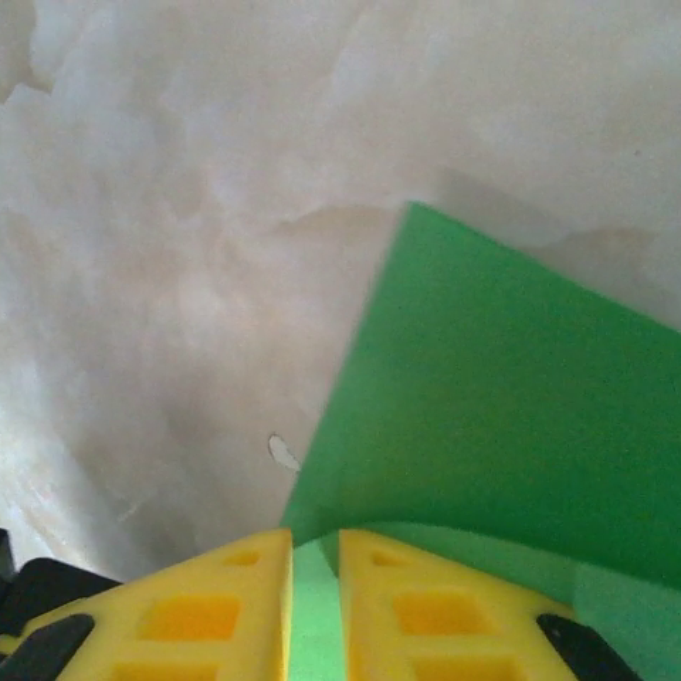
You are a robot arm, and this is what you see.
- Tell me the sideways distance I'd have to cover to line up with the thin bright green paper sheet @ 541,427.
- About 30 mm to the right, I think.
